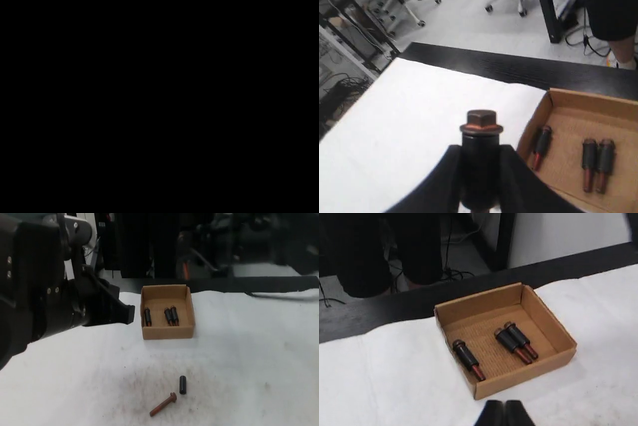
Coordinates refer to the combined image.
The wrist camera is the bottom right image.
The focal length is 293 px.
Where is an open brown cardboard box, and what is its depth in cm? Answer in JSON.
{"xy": [521, 376], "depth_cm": 38.8}
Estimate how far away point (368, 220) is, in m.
0.844
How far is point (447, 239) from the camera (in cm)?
189.2
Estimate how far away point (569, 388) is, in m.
0.408
